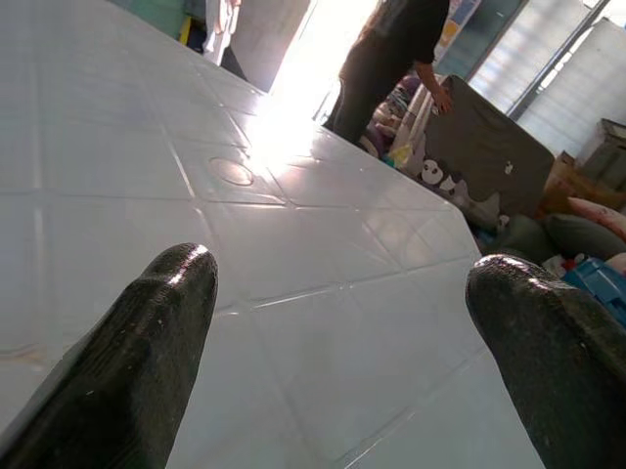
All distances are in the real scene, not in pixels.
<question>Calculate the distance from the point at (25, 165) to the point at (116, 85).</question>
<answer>I'd say 20.5 cm.</answer>
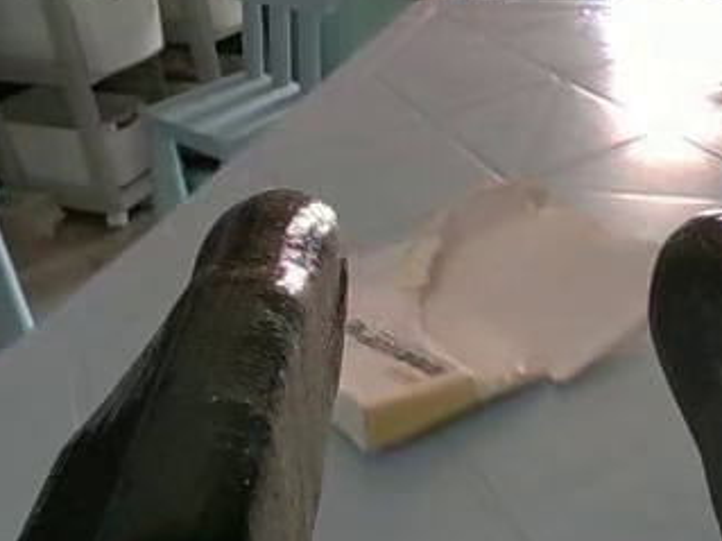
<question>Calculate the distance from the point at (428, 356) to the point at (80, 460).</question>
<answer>I'd say 27.8 cm.</answer>
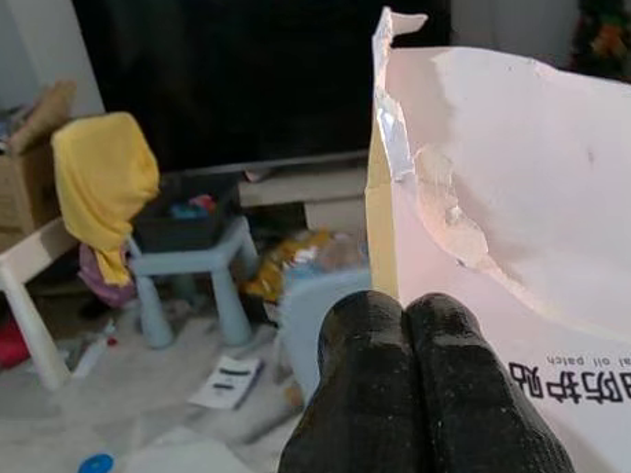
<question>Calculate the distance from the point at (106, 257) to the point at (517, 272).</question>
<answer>I'd say 149.8 cm.</answer>
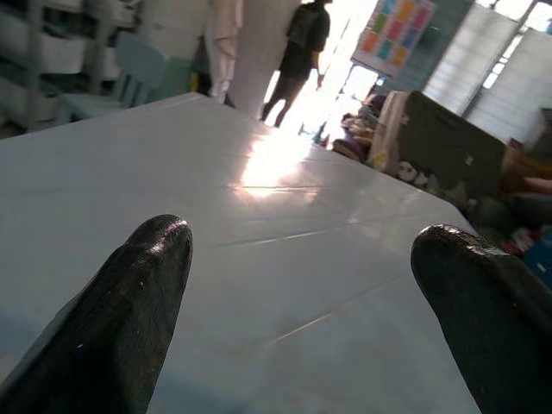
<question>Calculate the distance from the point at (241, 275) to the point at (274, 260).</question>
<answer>I'd say 5.4 cm.</answer>
